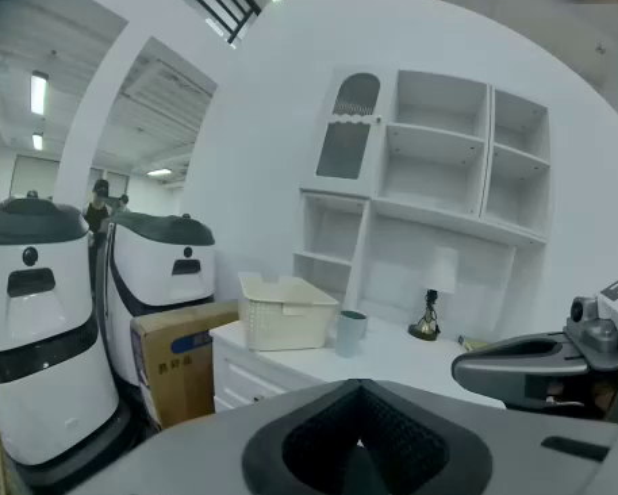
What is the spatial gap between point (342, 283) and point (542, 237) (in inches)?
35.09

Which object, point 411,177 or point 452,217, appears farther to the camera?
point 411,177

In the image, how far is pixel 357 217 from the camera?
985mm

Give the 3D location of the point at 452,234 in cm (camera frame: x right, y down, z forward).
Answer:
(64.7, -7.9, 79.4)

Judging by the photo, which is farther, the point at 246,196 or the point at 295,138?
the point at 246,196

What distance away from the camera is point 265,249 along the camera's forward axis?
1248 mm

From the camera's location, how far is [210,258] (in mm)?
1156

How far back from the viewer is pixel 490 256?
703mm

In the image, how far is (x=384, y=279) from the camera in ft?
3.027

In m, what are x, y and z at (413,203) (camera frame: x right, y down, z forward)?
(0.361, -0.167, 0.664)

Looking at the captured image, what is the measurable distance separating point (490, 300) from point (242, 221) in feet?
4.826

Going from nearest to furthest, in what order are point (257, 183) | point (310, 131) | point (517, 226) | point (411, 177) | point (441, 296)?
point (517, 226)
point (441, 296)
point (411, 177)
point (310, 131)
point (257, 183)

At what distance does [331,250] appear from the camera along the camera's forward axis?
1.034m

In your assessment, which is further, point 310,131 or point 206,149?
point 206,149

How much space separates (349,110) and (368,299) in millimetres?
866

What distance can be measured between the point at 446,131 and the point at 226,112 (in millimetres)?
1639

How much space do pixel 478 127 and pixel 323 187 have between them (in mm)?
747

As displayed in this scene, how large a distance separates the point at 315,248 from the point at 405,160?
0.628 metres

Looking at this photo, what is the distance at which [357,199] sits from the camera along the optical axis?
2.483ft

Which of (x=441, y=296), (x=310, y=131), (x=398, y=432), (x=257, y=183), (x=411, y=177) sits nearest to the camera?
(x=398, y=432)

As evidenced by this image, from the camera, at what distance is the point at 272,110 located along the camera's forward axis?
1329 millimetres

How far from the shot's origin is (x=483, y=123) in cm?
59.2

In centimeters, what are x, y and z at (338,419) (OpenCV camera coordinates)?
(1.0, 7.8, 7.3)
